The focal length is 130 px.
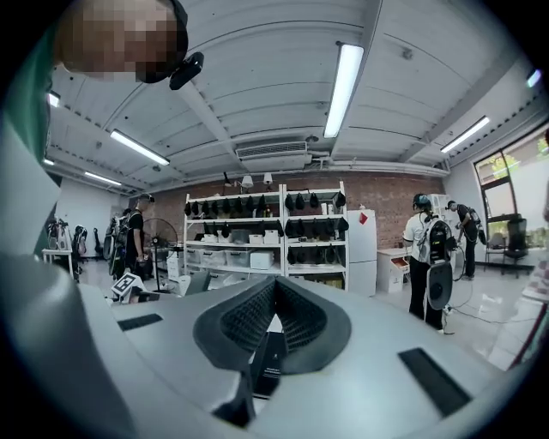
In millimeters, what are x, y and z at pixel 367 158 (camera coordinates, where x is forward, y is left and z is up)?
(2838, -2413, 1496)

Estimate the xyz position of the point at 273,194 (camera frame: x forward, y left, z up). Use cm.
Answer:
(232.4, 5.2, 37.5)

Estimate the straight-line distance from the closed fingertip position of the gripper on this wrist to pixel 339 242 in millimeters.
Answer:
2228

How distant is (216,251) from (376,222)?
11.785ft

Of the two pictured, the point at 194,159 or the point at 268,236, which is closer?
the point at 268,236

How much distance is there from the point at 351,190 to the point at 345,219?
4.021ft

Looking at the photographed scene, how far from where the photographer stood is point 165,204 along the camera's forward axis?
3.65 metres

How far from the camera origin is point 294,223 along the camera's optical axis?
2.20 m

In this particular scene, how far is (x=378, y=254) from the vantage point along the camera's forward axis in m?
2.32

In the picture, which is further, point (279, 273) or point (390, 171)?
point (390, 171)

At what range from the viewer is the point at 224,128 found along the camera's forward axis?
2022 mm

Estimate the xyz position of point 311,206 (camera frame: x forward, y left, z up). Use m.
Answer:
(2.158, -0.610, 0.148)

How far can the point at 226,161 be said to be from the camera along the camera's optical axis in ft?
10.17

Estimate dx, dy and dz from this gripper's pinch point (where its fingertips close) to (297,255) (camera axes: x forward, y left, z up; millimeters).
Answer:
(1988, -361, -622)

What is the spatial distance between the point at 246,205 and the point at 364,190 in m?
2.77

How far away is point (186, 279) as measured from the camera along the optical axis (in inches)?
79.82

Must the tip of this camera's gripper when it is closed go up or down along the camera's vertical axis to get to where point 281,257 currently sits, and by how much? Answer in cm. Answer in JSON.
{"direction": "down", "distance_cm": 67.2}

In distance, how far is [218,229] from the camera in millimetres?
2528

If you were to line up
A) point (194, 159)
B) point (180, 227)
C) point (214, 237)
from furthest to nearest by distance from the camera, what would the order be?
point (180, 227) → point (194, 159) → point (214, 237)

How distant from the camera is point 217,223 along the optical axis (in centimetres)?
248.9

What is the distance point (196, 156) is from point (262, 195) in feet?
6.89

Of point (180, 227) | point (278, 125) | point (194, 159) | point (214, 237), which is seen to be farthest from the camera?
point (180, 227)

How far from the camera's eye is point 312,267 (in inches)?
82.73

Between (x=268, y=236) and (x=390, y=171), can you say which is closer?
(x=268, y=236)

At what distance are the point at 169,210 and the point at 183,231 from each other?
101.3 cm

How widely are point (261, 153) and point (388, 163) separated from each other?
2.86 meters

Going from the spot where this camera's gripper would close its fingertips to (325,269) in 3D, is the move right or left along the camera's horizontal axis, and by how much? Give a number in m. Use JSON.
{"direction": "right", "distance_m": 0.837}
